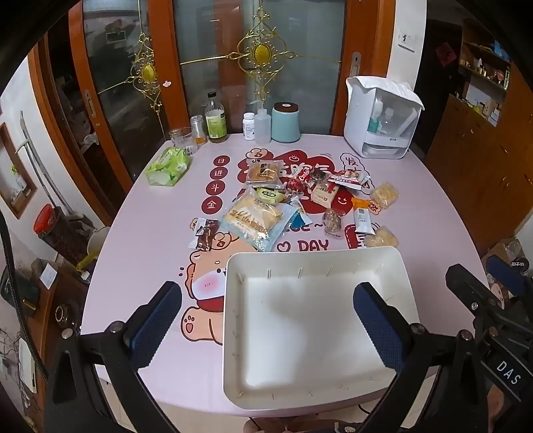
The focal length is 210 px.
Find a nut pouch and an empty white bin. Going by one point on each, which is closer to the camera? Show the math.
Nut pouch: at (332, 221), depth ≈ 44.8 cm
Empty white bin: at (233, 266), depth ≈ 34.0 cm
Depths: 34.0 < 44.8
Closer to the camera: empty white bin
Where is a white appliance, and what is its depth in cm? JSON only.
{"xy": [380, 116], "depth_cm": 55.5}
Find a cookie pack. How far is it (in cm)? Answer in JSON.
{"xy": [263, 171], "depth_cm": 54.6}
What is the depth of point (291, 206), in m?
0.476
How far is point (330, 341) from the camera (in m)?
0.313
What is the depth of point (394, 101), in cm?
50.1
